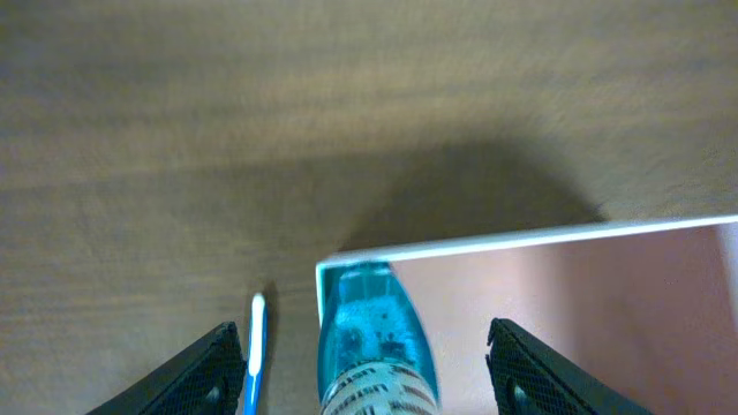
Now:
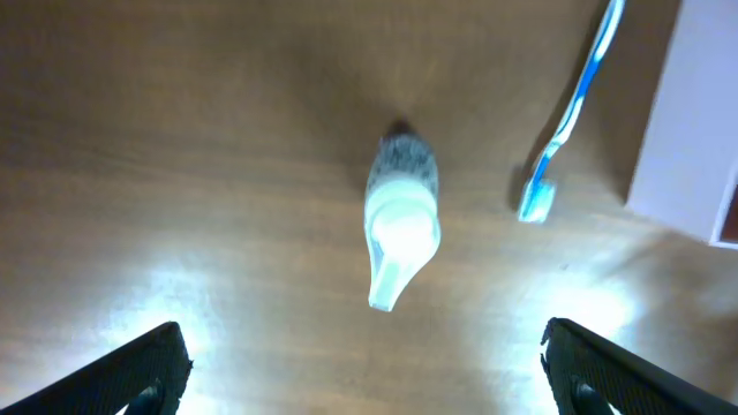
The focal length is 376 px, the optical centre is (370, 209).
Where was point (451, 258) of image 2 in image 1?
out of view
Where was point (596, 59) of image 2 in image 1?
[253, 371]
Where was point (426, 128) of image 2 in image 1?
out of view
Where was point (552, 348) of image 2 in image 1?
on the gripper
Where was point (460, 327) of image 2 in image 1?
out of view
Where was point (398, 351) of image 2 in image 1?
out of view
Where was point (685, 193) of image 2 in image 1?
out of view
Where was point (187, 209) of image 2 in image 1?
out of view
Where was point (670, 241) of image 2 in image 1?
out of view
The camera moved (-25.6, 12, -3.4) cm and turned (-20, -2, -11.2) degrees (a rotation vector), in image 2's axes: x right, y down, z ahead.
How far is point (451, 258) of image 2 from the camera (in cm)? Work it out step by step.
In image 1: out of view, so can't triangulate
Estimated depth ≈ 35.5 cm
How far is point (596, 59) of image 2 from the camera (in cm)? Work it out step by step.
In image 1: (253, 371)
Lens distortion: small
Without the rotation = (253, 371) rotated by (20, 2, 11.2) degrees = (260, 209)
Disparity in x = 260 - 596 = -336 px
Pixels from centre = 260 - 370 = -110 px
Depth = (focal length * move right - pixels from centre * move ahead) / disparity = (376 * (-25.6) - (-110) * (-3.4)) / (-336) = (-9625.6 - 374) / (-336) = -9999.6 / (-336) = 29.8 cm
